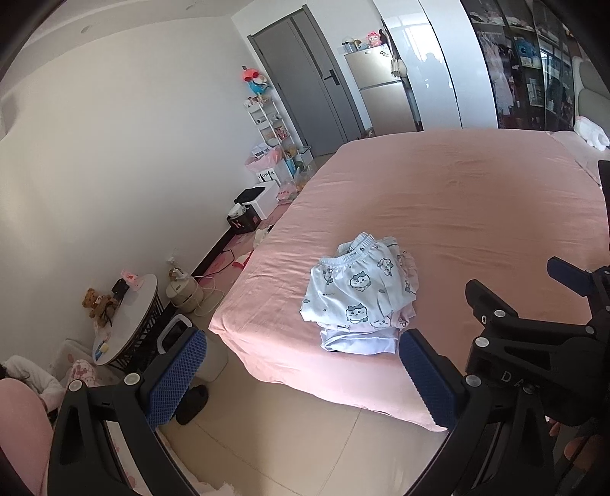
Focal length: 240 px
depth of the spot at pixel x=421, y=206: 27.2 in.
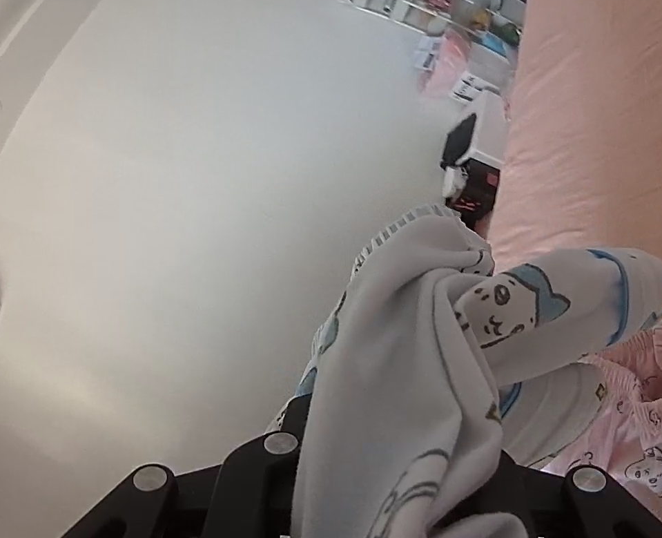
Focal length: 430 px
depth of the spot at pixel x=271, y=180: 71.5 in.
